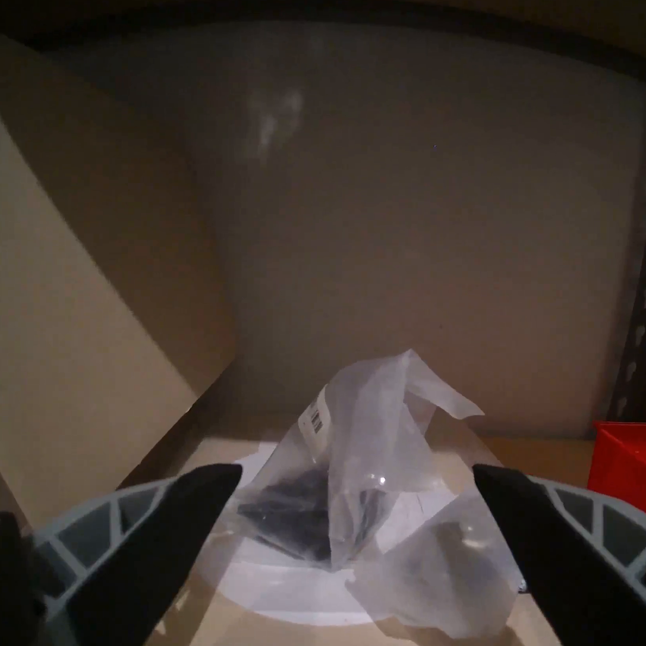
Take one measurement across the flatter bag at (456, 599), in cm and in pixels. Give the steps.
True span ≈ 4.6 cm
Edge pixels: (411, 534), (483, 639)
Span in the image = √((483 - 411)² + (639 - 534)²) = 127 px
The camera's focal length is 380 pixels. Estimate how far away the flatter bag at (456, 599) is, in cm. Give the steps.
Distance from the camera = focal length × true span / span in the image = 380 × 4.6 / 127 = 13.8 cm
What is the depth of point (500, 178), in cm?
32.0
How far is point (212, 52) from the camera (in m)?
0.27
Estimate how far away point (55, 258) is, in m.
0.12
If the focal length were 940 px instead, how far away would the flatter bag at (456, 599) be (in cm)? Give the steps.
Distance from the camera = focal length × true span / span in the image = 940 × 4.6 / 127 = 34.0 cm
